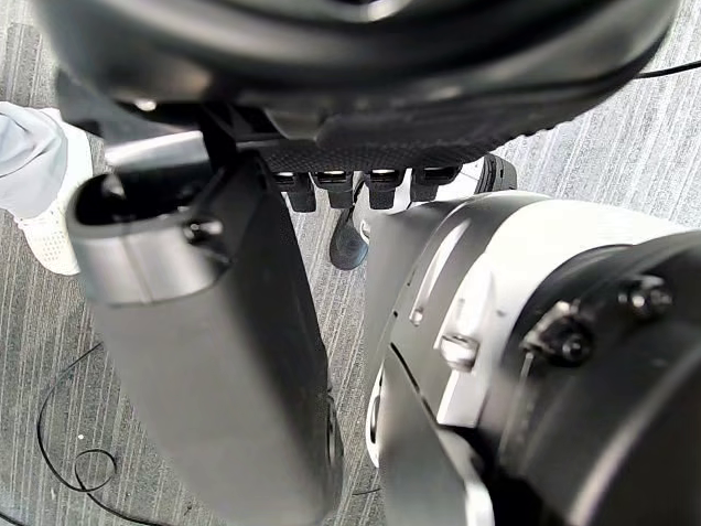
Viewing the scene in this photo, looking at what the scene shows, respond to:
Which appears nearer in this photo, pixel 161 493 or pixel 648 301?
pixel 648 301

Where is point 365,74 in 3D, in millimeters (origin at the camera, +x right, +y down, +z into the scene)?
(2, -25, 44)

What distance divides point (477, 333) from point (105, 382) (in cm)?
86.7

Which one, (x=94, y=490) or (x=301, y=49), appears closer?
(x=301, y=49)

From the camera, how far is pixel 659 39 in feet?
0.160

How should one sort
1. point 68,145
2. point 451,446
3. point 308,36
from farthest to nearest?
point 68,145 → point 451,446 → point 308,36

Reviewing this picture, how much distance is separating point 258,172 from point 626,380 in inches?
2.89

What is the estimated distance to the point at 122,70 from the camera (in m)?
0.042

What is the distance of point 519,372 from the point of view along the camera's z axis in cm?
7.0

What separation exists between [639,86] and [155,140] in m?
0.777

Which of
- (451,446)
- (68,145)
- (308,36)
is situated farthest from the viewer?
(68,145)

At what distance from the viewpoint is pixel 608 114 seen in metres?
0.564

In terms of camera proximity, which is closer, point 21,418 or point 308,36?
point 308,36

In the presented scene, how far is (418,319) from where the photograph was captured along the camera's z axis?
102mm

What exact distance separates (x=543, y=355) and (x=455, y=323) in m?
0.022

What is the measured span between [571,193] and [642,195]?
0.124m

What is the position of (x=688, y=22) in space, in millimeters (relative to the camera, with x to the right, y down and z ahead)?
(571, -407, 531)

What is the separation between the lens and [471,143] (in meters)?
0.070

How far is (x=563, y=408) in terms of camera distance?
0.196 ft

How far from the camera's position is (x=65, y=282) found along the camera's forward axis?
68.2 cm

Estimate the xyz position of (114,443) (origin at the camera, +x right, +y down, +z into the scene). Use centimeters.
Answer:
(-51.8, 39.7, 73.1)

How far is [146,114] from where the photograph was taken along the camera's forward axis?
48 millimetres

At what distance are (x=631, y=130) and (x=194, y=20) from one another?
2.477 ft
